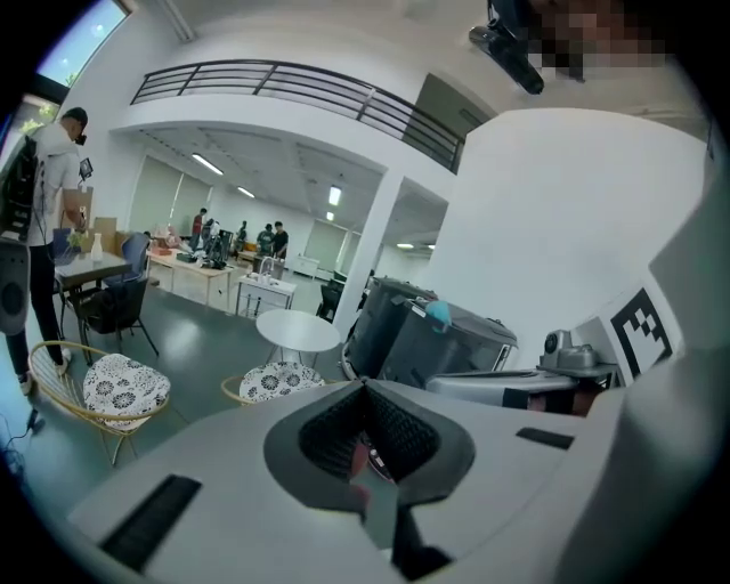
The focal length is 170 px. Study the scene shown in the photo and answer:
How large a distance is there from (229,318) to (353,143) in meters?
2.92

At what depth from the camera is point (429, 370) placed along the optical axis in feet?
2.78

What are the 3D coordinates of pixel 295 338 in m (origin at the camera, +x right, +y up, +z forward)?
(-0.397, -0.262, 0.924)

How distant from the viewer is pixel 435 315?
2.799 ft

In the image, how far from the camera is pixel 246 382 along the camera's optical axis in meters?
0.65

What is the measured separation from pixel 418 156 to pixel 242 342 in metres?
3.41

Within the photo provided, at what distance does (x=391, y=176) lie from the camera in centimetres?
213.5

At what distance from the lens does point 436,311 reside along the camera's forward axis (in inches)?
33.80

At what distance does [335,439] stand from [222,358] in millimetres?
1887

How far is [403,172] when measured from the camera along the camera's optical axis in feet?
7.05

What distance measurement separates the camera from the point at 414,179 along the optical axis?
220.2cm

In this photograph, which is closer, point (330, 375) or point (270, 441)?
point (270, 441)

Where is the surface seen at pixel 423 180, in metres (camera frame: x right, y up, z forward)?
(0.866, 1.669, 2.235)

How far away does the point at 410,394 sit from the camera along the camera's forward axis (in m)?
0.08

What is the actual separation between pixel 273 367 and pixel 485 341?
110.8 cm

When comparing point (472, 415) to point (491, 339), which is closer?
point (472, 415)

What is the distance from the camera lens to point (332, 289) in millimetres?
2784

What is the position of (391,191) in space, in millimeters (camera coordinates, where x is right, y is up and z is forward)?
(363, 1412, 2178)

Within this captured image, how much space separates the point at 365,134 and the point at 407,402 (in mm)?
2933

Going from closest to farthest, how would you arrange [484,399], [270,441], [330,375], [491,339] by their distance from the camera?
[270,441], [484,399], [491,339], [330,375]

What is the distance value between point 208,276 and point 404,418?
292.7 centimetres

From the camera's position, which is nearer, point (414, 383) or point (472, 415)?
point (472, 415)

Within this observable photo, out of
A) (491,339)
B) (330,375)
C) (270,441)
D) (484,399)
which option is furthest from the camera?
(330,375)
